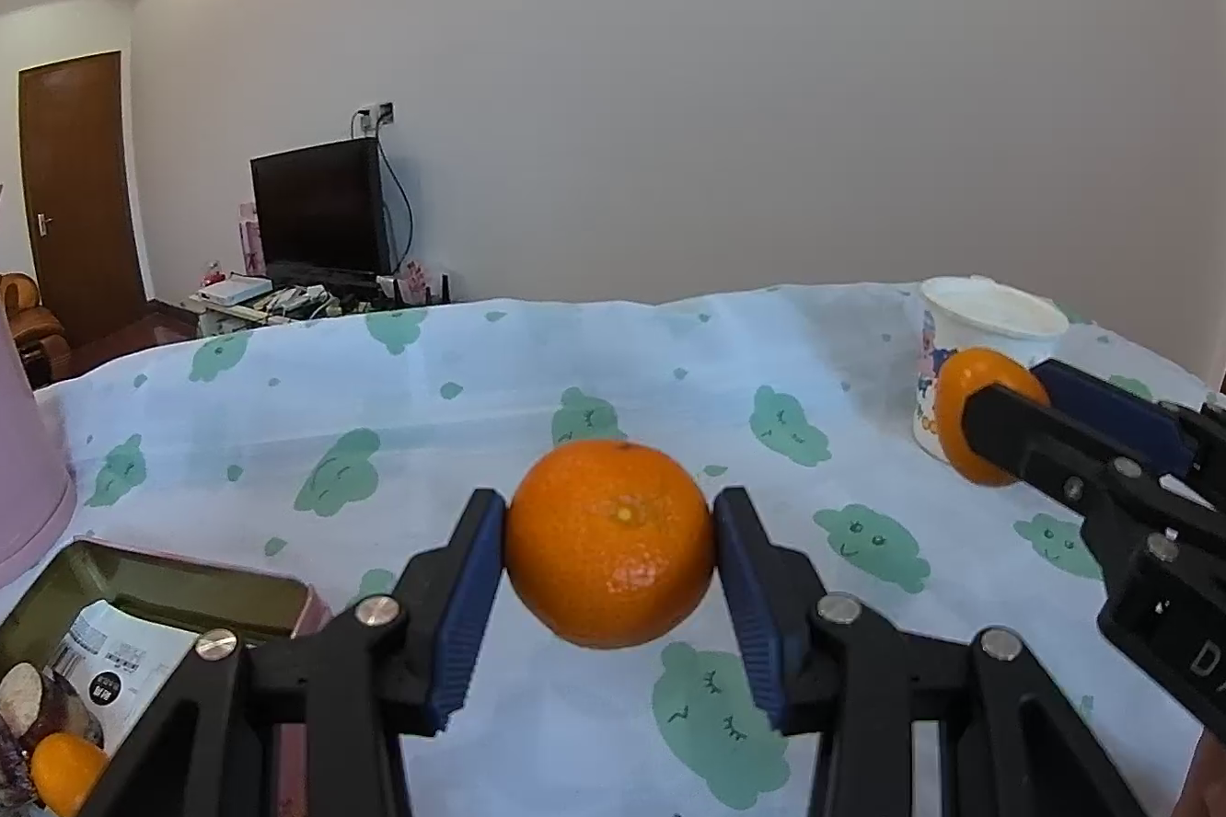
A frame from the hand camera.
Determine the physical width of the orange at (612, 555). 4.2 cm.
